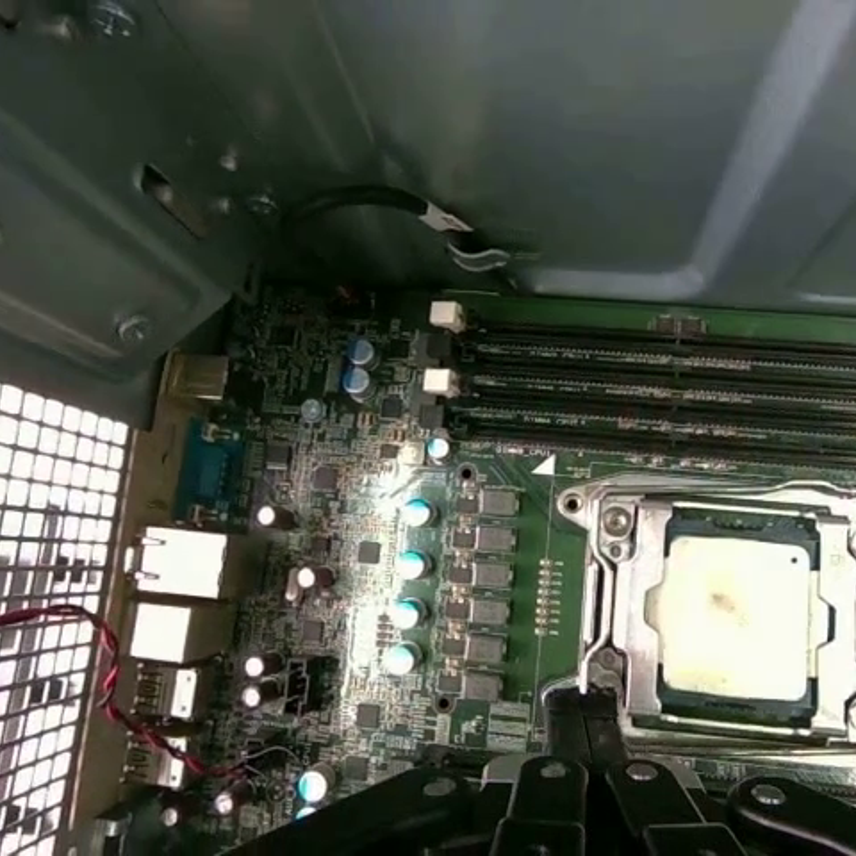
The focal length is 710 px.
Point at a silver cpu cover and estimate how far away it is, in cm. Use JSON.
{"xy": [739, 605], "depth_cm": 19.2}
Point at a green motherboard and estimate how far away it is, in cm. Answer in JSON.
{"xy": [337, 446], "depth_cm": 21.7}
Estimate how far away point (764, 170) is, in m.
0.15
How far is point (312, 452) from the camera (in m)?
0.22
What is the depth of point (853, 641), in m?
0.19
